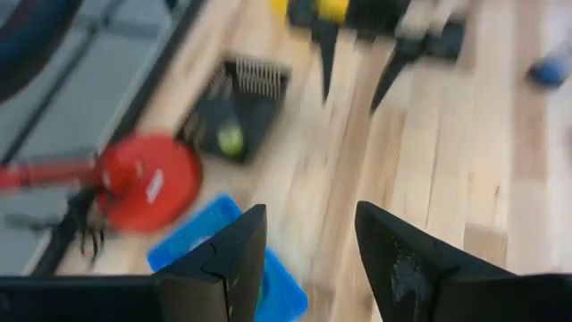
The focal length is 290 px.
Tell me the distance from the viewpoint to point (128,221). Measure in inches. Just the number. 14.6
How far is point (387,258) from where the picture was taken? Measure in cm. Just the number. 8.0
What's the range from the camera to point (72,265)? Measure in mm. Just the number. 380
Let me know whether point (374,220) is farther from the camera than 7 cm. yep
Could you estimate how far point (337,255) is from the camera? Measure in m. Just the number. 0.349
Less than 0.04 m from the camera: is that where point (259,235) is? nope
